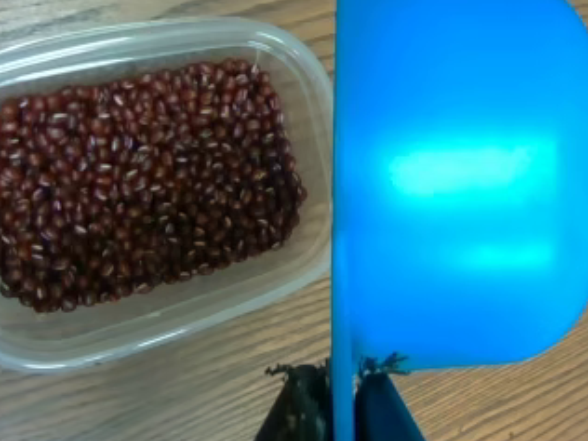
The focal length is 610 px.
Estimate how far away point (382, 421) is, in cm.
7.2
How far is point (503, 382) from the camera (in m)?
0.398
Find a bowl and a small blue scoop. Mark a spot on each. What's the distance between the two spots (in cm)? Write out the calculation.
Bowl: at (54, 343), depth ≈ 22.6 cm
Small blue scoop: at (473, 106), depth ≈ 9.9 cm
Gap in the image plane ≈ 15.2 cm
Depth gap = 22.6 − 9.9 = 12.7 cm
Distance = √(gap in the image plane² + depth gap²) = √(15.2² + 12.7²) = 19.8 cm
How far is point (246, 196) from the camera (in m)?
0.276
